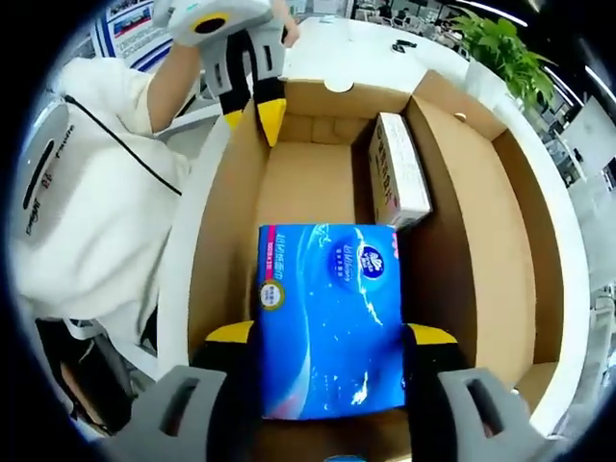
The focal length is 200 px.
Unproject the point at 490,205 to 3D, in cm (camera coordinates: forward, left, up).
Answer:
(12.8, -14.0, 2.5)

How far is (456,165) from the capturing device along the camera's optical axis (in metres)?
0.13

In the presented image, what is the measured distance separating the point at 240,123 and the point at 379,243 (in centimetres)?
13.6

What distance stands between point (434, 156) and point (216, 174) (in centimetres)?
15.9

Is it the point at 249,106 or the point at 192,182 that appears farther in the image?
the point at 192,182

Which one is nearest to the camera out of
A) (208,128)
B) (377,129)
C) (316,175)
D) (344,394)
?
(344,394)

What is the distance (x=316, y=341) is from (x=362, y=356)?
28 millimetres

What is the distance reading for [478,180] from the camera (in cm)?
13.4

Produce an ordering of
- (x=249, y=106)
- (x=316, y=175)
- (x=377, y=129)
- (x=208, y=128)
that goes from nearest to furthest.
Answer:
(x=249, y=106)
(x=377, y=129)
(x=316, y=175)
(x=208, y=128)

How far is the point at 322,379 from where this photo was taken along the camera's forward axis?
0.09 m

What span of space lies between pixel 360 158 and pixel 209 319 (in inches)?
8.94

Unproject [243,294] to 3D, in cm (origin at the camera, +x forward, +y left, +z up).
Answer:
(15.9, 7.0, -5.1)

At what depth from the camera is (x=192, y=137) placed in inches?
14.06

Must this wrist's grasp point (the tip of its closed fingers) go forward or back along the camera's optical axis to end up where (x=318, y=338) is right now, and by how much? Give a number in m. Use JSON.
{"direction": "back", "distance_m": 0.025}

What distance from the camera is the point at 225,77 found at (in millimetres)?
125

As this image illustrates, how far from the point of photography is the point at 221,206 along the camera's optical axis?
0.12m

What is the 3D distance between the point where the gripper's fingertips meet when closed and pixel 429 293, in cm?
6.9

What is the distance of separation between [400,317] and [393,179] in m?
0.10

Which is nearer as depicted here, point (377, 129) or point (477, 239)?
point (477, 239)

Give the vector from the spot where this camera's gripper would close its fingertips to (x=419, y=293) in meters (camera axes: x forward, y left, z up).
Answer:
(0.018, -0.065, 0.009)

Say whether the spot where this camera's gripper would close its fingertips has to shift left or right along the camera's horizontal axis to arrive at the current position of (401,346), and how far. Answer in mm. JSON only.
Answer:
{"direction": "right", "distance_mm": 35}

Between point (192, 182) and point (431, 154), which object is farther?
point (192, 182)

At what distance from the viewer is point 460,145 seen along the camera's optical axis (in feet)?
0.48

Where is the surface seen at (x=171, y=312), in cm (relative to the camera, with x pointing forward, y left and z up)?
(15.4, 15.8, -8.0)

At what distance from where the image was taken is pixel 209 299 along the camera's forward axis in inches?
3.98

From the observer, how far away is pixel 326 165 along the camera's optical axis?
0.23 m

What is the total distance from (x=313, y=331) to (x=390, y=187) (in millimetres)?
123
